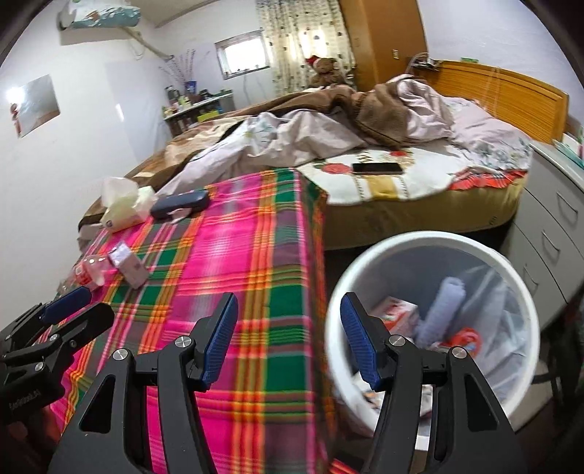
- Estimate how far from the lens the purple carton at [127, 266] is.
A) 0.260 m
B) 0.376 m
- A)
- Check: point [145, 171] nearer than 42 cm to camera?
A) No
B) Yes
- A)
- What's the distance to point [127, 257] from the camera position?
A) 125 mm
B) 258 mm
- B)
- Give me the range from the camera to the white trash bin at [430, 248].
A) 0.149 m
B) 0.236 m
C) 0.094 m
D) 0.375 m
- B)
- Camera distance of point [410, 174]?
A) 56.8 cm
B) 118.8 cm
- A)
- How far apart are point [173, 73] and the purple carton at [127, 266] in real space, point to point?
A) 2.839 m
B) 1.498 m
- A)
